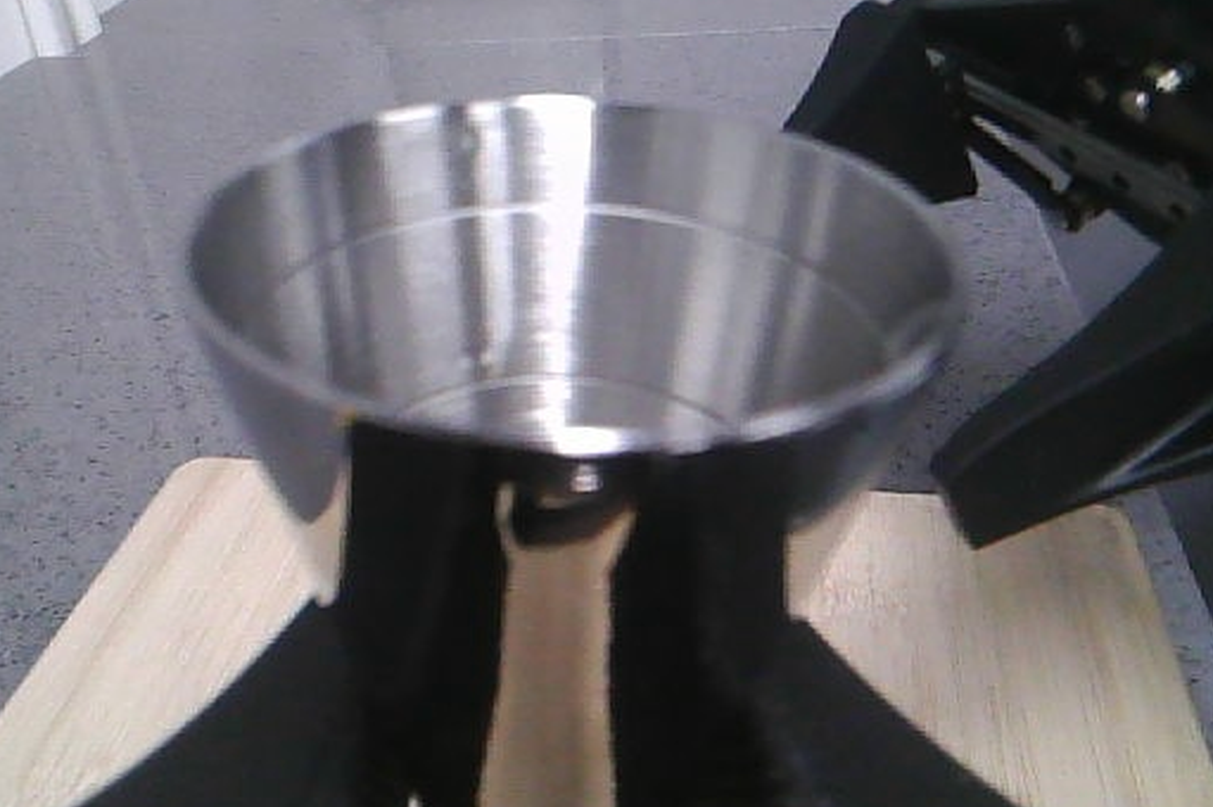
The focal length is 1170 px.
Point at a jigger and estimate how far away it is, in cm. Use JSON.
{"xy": [570, 364], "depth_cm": 13.0}
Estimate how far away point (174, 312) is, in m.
0.498
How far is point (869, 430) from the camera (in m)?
0.071
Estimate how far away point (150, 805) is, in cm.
6.4
